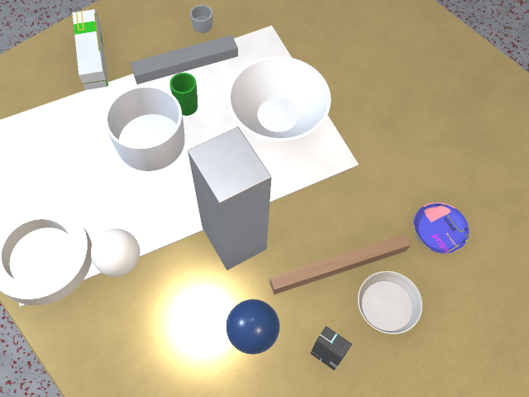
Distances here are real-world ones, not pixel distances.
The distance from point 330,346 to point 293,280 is 99 mm.
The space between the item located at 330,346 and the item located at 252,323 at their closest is 38 mm.
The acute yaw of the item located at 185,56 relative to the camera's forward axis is 67 deg.
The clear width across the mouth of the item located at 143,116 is 84 mm.
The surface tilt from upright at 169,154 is 2 deg.
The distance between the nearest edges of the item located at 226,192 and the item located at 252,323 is 48 mm.
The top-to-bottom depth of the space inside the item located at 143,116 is 54 mm.
